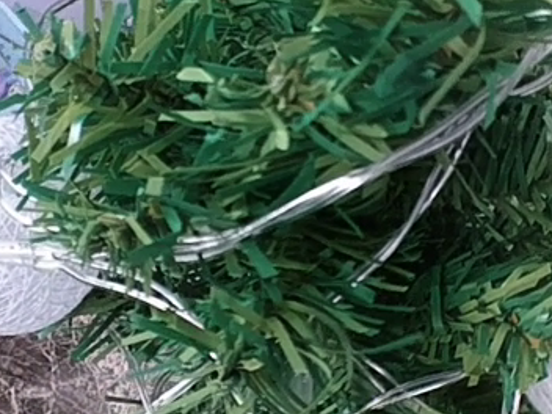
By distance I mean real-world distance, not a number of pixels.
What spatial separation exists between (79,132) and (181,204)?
18mm

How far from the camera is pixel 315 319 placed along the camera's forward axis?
8.9cm

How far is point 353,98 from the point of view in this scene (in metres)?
0.066

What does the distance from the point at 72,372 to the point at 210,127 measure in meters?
0.290

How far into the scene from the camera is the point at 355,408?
0.098 meters

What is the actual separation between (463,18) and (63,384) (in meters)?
0.321

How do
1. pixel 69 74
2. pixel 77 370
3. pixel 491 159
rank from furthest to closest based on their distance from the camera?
pixel 77 370 > pixel 491 159 > pixel 69 74

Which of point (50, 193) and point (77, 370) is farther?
point (77, 370)

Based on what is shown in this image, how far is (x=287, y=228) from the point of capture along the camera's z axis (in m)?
0.083

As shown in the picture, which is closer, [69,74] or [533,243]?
[69,74]

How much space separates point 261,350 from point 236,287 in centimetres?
1.2

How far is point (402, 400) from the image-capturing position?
10.0cm

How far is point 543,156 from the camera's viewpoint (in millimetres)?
93

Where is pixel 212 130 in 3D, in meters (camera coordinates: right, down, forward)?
(-0.009, -0.010, 0.073)

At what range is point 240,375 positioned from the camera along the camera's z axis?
9.2 cm

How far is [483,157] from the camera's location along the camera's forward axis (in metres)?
0.096

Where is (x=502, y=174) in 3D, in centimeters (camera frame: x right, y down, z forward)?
(4.3, -0.6, 9.7)

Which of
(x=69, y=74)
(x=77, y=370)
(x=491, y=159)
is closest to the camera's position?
(x=69, y=74)

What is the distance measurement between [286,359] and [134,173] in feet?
0.135

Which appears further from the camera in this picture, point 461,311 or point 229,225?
point 461,311

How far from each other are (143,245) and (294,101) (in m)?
0.030

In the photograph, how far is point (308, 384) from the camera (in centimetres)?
9.4

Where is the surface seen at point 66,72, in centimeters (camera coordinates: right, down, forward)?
(-3.0, -1.9, 7.2)
